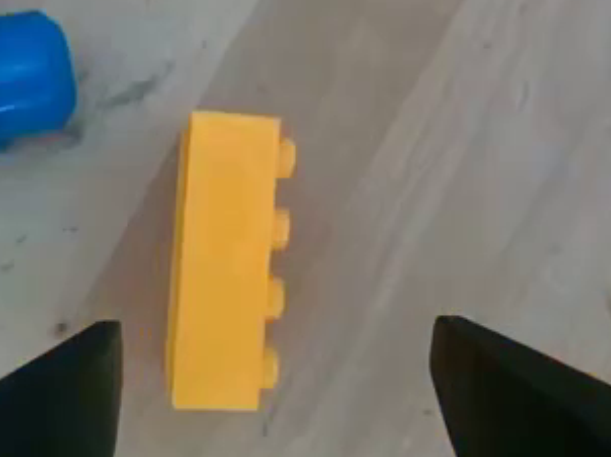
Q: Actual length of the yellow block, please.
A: 0.064 m
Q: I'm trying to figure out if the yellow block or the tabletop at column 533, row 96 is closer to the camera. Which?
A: the yellow block
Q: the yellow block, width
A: 0.021 m
